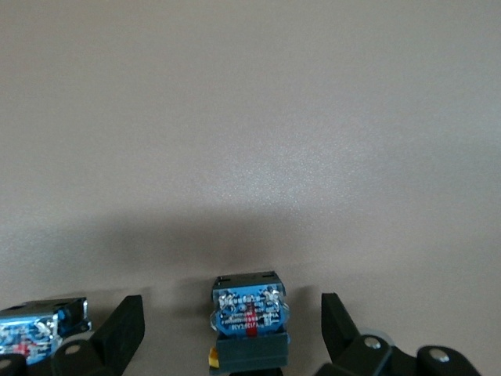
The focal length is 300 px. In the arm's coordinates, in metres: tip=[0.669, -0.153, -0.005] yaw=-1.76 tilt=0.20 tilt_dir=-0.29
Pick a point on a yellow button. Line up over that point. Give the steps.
Yellow button: at (214, 358)
Where the gripper would land: (232, 299)
Gap right in the image ≈ -0.008 m
Gap up in the image ≈ -0.023 m
Image right, in the arm's axes = (cos(yaw), sin(yaw)) = (cos(-1.76), sin(-1.76)) = (-0.188, -0.982)
Image up, in the arm's axes = (-sin(yaw), cos(yaw)) = (0.982, -0.188)
Move = gap right · image right + gap up · image up = -0.008 · (-0.188, -0.982) + (-0.023) · (0.982, -0.188) = (-0.021, 0.012) m
New position = tip + move = (0.669, -0.153) + (-0.021, 0.012) = (0.648, -0.141) m
Distance to move = √((-0.021)² + 0.012²) = 0.024 m
Lined up before the move (within 0.02 m)? 0.024 ≥ 0.02, so no
